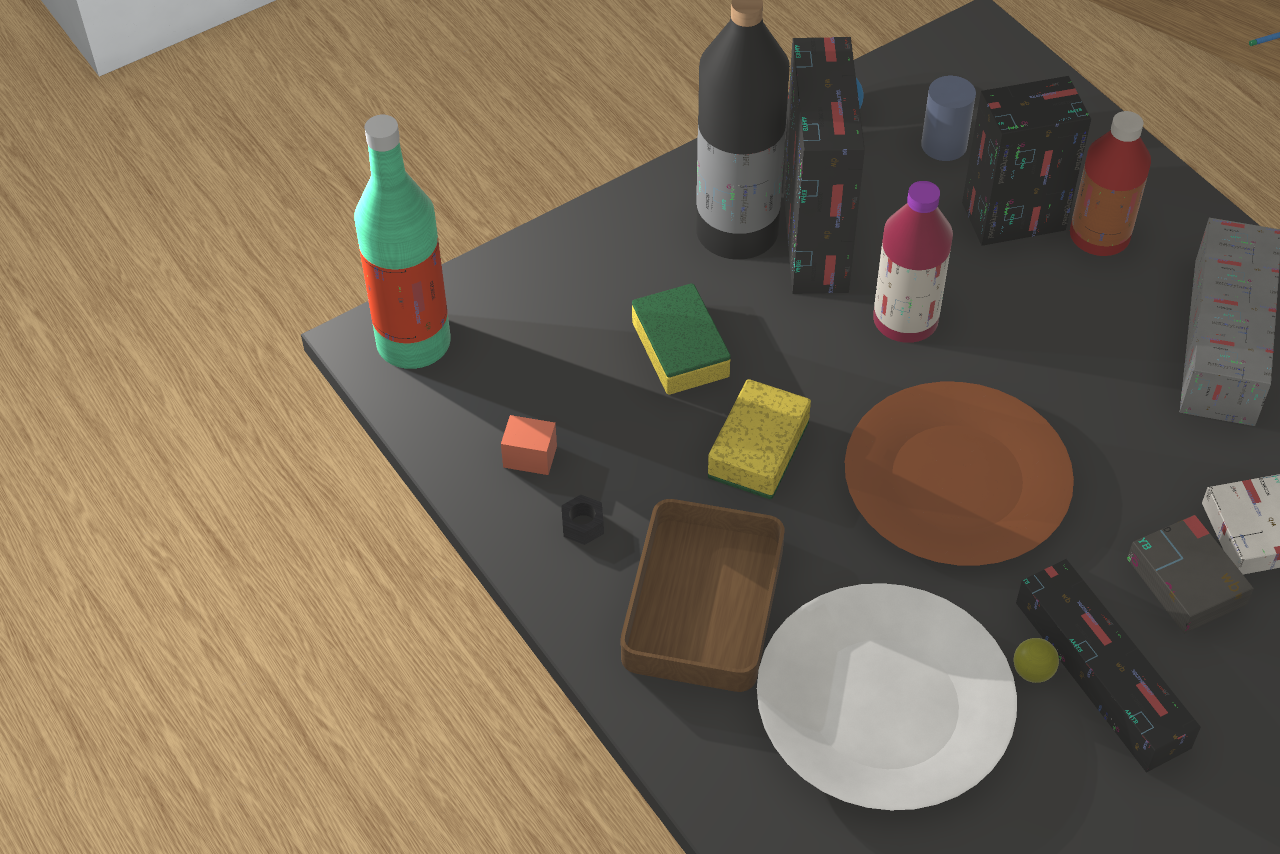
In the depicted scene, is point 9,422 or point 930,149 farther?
point 9,422

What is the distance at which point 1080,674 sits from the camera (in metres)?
1.820

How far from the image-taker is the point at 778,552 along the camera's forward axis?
188.1cm

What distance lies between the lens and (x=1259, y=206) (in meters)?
3.136

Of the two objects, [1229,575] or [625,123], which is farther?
[625,123]

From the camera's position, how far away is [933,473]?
197.0 centimetres

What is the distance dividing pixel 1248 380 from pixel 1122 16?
159.5 cm

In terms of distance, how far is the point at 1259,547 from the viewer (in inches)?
74.30

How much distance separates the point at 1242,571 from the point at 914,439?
331 mm

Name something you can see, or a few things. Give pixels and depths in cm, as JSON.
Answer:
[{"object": "sponge", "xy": [759, 439], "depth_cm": 195.5}]

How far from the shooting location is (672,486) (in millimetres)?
1968

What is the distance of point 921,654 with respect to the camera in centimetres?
184.8

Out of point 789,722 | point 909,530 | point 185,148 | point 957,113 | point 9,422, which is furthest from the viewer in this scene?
point 185,148

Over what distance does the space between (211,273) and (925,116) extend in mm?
1288

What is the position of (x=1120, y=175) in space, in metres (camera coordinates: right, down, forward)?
(0.483, -0.253, 2.052)

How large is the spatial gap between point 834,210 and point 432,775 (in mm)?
959

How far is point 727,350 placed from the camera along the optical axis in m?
2.027

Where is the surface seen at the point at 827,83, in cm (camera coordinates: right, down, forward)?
(18.4, -33.7, 200.5)
